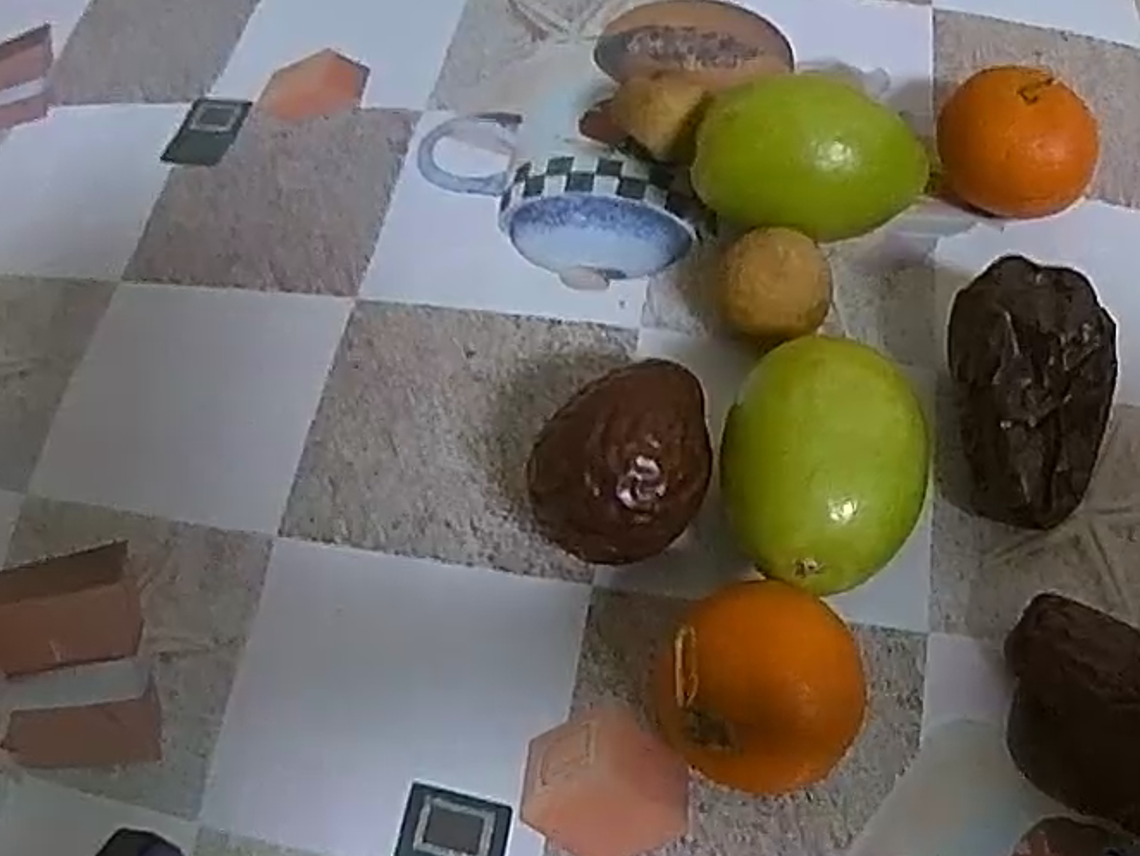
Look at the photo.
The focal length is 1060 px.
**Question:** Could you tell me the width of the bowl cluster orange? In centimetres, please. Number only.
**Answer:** 3.4

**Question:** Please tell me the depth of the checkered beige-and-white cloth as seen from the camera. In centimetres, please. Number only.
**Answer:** 22.2

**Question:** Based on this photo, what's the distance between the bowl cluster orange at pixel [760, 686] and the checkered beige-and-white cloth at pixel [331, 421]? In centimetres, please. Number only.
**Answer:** 11.3

